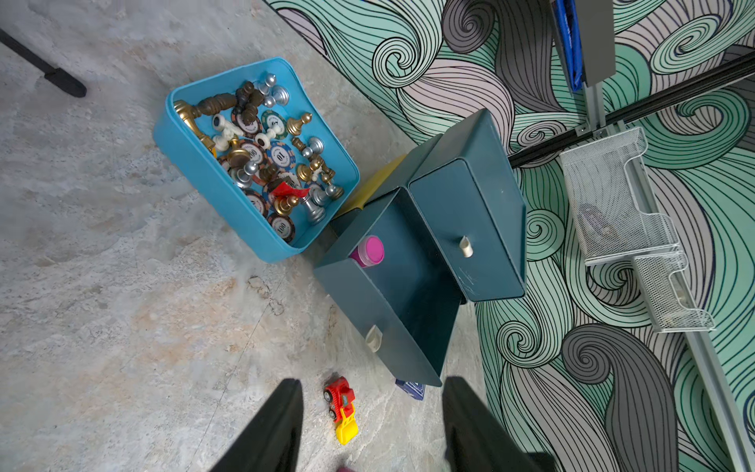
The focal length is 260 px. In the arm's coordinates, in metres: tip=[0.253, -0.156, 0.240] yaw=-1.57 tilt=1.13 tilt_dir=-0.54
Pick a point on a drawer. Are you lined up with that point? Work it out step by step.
Drawer: pixel (446, 194)
Going straight down, the gripper lands at: (182, 376)
Offset right in the image ≈ 0.165 m
Offset up in the image ≈ 0.174 m
Image right, in the arm's axes = (cos(yaw), sin(yaw)) = (cos(-1.57), sin(-1.57)) = (0.001, -1.000)
Image up, in the arm's axes = (-sin(yaw), cos(yaw)) = (1.000, 0.001)
Move = offset right * image right + offset up * image up = 0.165 * (0.001, -1.000) + 0.174 * (1.000, 0.001) = (0.174, -0.165) m
Goal = tip + move = (0.253, -0.156) + (0.174, -0.165) = (0.427, -0.321) m
Distance to move = sqrt(0.174^2 + (-0.165)^2) = 0.240 m
Lined up (within 0.02 m)? 0.240 >= 0.02, so no
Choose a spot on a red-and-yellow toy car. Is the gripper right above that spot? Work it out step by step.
Red-and-yellow toy car: pixel (339, 394)
Going straight down, the gripper lands at: (182, 376)
Offset right in the image ≈ 0.172 m
Offset up in the image ≈ -0.022 m
Image right, in the arm's axes = (cos(yaw), sin(yaw)) = (cos(-1.57), sin(-1.57)) = (0.001, -1.000)
Image up, in the arm's axes = (-sin(yaw), cos(yaw)) = (1.000, 0.001)
Move = offset right * image right + offset up * image up = 0.172 * (0.001, -1.000) + (-0.022) * (1.000, 0.001) = (-0.022, -0.172) m
Goal = tip + move = (0.253, -0.156) + (-0.022, -0.172) = (0.231, -0.328) m
Distance to move = sqrt((-0.022)^2 + (-0.172)^2) = 0.173 m
Lined up (within 0.02 m)? 0.173 >= 0.02, so no
